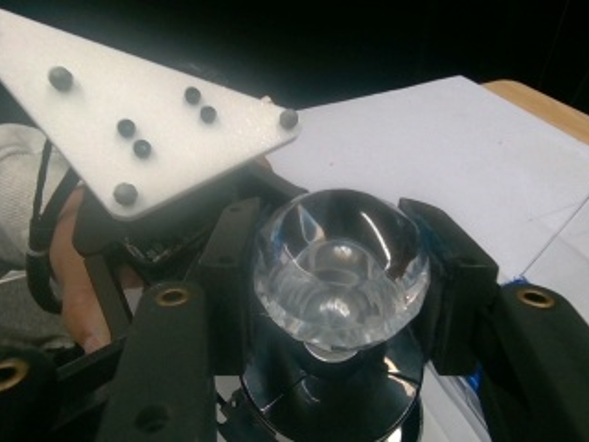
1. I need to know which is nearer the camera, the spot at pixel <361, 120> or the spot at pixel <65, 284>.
the spot at pixel <65, 284>
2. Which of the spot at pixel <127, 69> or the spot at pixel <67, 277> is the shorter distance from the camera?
the spot at pixel <127, 69>
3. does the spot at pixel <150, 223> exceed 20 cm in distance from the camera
no
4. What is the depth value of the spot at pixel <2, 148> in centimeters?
around 22.2 cm
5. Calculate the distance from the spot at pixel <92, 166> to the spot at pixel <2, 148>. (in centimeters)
around 16.6 cm
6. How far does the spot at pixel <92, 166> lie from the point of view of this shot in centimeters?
around 10.1 cm
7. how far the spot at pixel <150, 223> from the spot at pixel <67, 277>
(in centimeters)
around 5.2 cm
